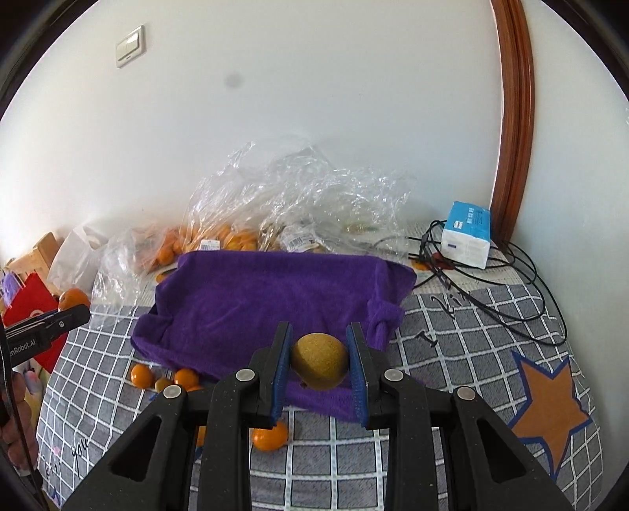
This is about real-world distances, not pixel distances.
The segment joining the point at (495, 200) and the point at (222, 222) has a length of 60.3cm.
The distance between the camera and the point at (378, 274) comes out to 32.1cm.
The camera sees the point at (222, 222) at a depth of 44.3cm.
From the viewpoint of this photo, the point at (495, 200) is 43.7cm away.
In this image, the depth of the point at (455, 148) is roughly 39.6cm.
